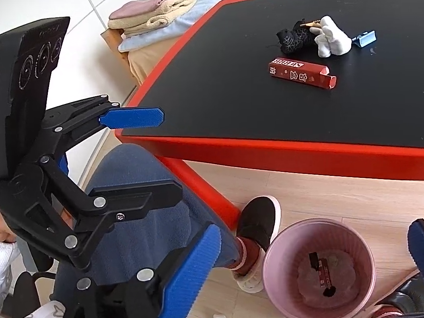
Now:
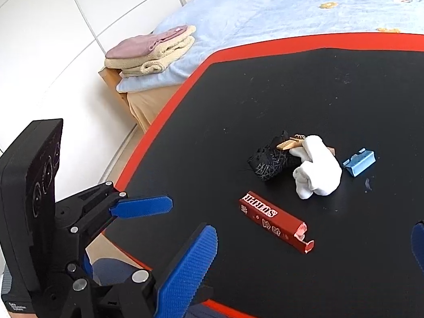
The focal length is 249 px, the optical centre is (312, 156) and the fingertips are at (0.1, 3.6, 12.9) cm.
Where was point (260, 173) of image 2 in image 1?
[287, 43]
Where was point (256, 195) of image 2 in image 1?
[283, 58]
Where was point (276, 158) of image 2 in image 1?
[298, 35]
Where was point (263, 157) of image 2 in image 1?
[289, 33]
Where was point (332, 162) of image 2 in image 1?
[343, 35]
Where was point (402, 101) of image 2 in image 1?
[394, 12]
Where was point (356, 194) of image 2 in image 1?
[364, 57]
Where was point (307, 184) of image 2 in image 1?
[327, 42]
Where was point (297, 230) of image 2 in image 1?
[322, 70]
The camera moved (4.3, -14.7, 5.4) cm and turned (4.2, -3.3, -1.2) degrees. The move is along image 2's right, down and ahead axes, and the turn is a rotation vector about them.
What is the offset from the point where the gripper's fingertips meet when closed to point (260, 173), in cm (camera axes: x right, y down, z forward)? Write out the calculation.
In image 1: (287, 43)
Lens distortion: too large to triangulate
Depth by eye ~ 26.5 cm
Right of the camera = (x - centre x) * depth / focal length = (260 - 312) * 26.5 / 249 = -5.5 cm
Down from the camera = (y - centre y) * depth / focal length = (173 - 156) * 26.5 / 249 = 1.8 cm
From the fingertips = (right, down, depth) - fingertips = (-5.5, 1.8, 26.5) - (0.1, 3.6, 12.9) = (-5.6, -1.8, 13.6) cm
Between the fingers? no
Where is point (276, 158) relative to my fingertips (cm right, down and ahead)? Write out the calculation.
In image 1: (298, 35)
Lens distortion: too large to triangulate
Depth by eye ~ 27.4 cm
Right of the camera = (x - centre x) * depth / focal length = (276 - 312) * 27.4 / 249 = -4.0 cm
Down from the camera = (y - centre y) * depth / focal length = (158 - 156) * 27.4 / 249 = 0.2 cm
From the fingertips = (right, down, depth) - fingertips = (-4.0, 0.2, 27.4) - (0.1, 3.6, 12.9) = (-4.1, -3.4, 14.5) cm
Between the fingers? no
